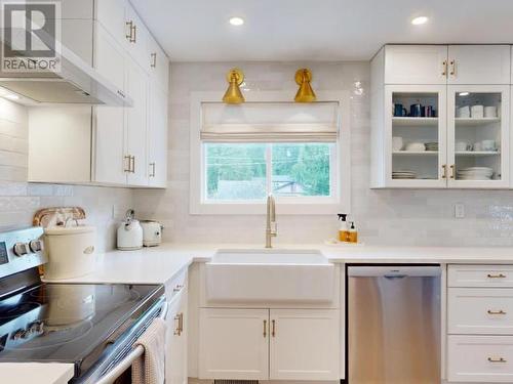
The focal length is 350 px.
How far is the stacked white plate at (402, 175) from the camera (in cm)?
256.6
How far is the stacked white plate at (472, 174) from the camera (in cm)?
255.1
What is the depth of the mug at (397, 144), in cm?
259.4
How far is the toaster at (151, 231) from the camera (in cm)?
265.0
